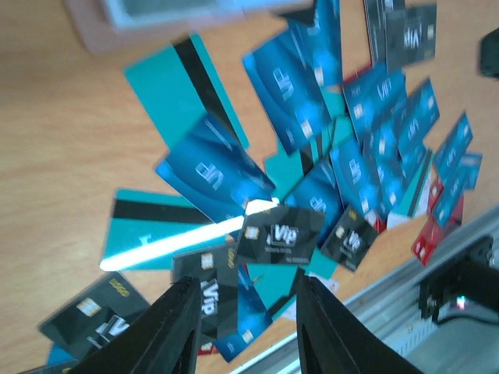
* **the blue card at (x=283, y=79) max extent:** 84 mm.
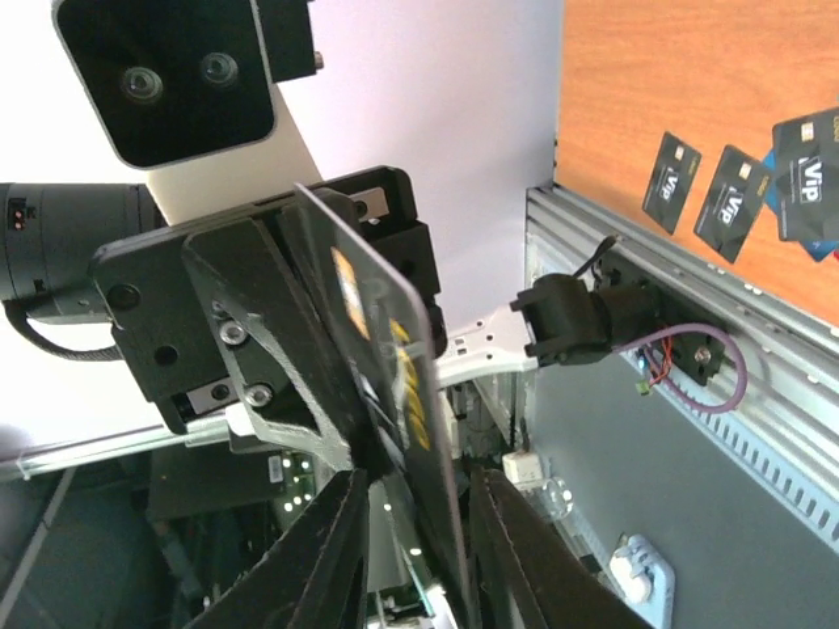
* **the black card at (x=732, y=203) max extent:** 82 mm.
